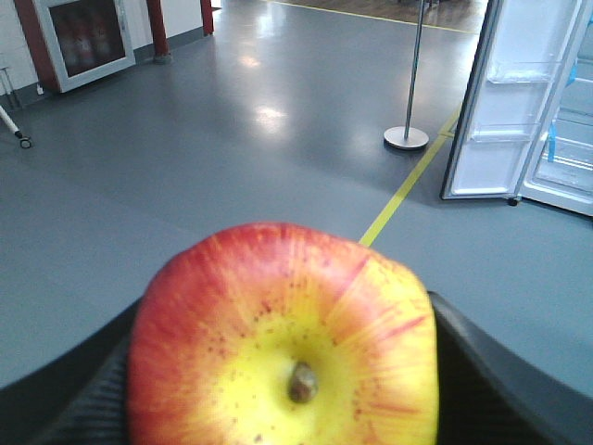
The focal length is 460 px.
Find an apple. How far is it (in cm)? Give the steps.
Position in the image: (281, 334)
Endpoints: (132, 333), (435, 333)
Size in pixels = 435 − 132 = 303 px
Actual size ≈ 5.9 cm
Distance from the camera = focal length × actual size ÷ size in pixels = 460 × 5.9 ÷ 303 = 9.0 cm
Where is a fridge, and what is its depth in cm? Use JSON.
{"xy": [523, 134], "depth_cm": 202.0}
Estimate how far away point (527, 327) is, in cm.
166.3
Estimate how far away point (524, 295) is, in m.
1.789
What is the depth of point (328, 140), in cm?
284.2
